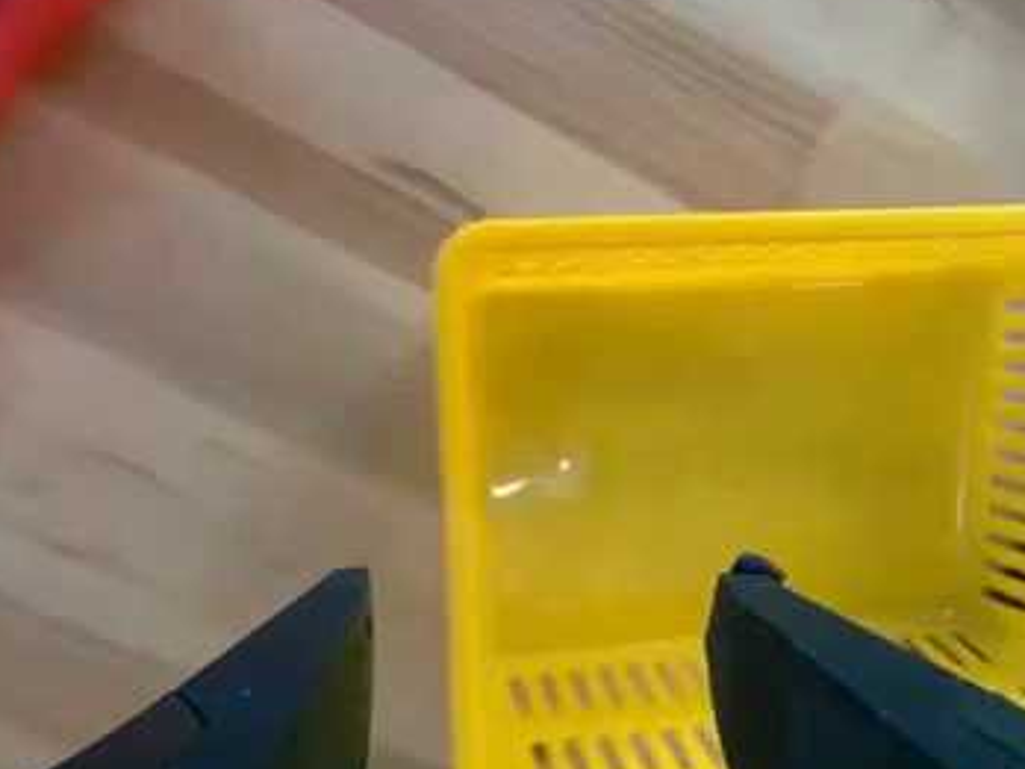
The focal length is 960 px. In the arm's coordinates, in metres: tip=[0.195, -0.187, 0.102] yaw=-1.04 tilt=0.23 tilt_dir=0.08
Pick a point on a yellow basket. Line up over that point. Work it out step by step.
Yellow basket: pixel (826, 499)
Going straight down, the gripper lands at: (487, 500)
Offset right in the picture ≈ 0.094 m
Offset up in the picture ≈ -0.016 m
Picture right, in the arm's axes = (cos(yaw), sin(yaw)) = (cos(-1.04), sin(-1.04)) = (0.506, -0.862)
Picture up, in the arm's axes = (-sin(yaw), cos(yaw)) = (0.862, 0.506)
Move = offset right × picture right + offset up × picture up = 0.094 × (0.506, -0.862) + (-0.016) × (0.862, 0.506) = (0.034, -0.089) m
New position = tip + move = (0.195, -0.187) + (0.034, -0.089) = (0.229, -0.276) m
Distance to move = √(0.034² + (-0.089)²) = 0.095 m
Lined up before moving (within 0.02 m)? 0.095 ≥ 0.02, so no
